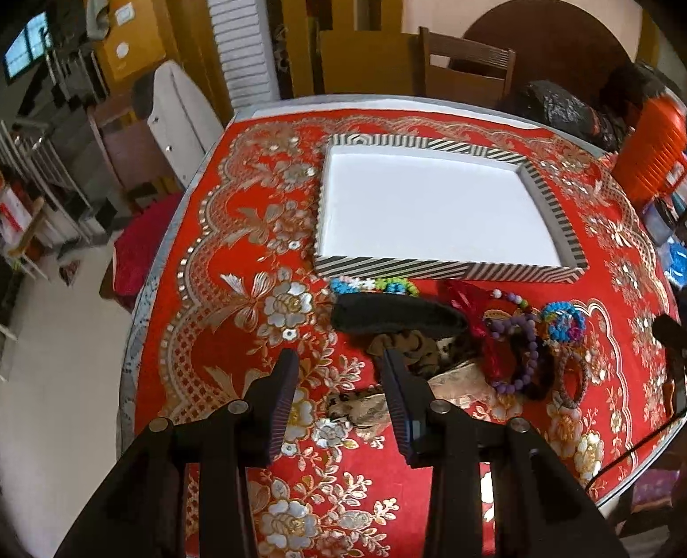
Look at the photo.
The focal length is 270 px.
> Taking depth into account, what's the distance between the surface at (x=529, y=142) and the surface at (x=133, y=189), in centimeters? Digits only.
128.8
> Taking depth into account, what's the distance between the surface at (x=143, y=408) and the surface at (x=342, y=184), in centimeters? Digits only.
36.1
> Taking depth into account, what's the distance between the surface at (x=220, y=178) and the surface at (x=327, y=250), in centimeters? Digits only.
23.3
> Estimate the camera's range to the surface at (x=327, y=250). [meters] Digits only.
0.292
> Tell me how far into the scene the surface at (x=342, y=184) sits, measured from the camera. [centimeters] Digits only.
35.0
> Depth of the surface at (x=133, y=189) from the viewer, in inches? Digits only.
31.1
